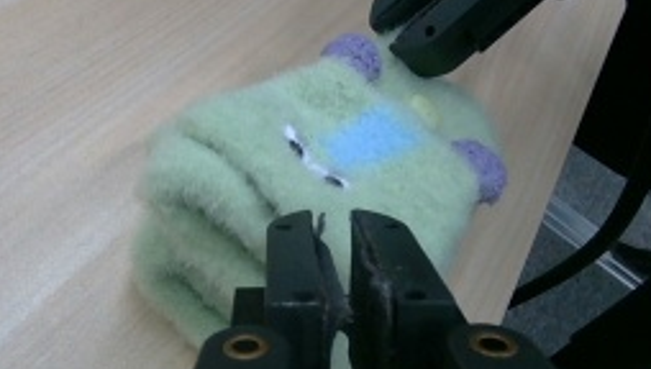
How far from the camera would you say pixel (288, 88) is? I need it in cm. 13.3
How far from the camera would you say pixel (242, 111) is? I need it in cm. 11.4
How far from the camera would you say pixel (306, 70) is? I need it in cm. 14.2
